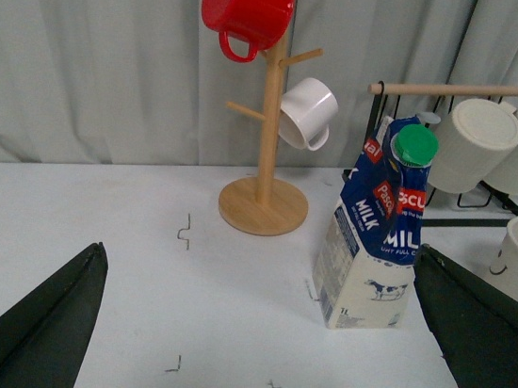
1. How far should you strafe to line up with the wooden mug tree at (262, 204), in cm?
5.1 cm right, more or less.
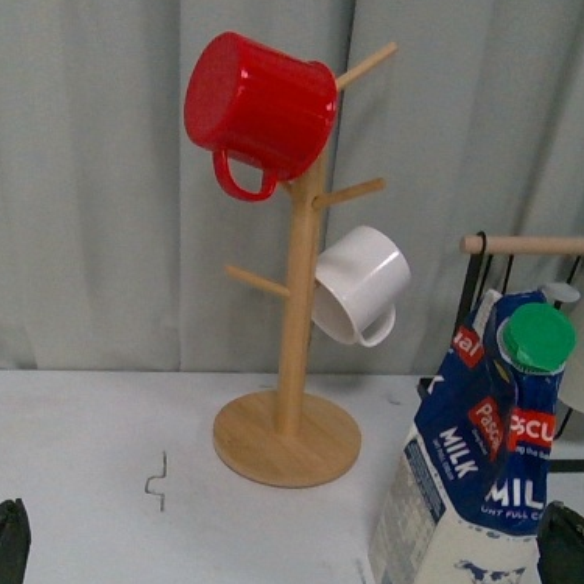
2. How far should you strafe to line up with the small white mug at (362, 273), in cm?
10.0 cm right, more or less.
